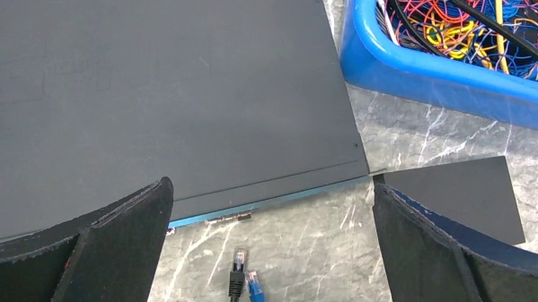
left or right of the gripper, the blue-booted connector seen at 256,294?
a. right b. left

b

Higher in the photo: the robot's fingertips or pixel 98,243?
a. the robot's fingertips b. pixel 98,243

a

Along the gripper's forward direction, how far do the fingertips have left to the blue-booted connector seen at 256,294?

2.0 cm

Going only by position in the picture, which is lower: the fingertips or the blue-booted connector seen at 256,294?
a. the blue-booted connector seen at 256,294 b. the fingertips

a

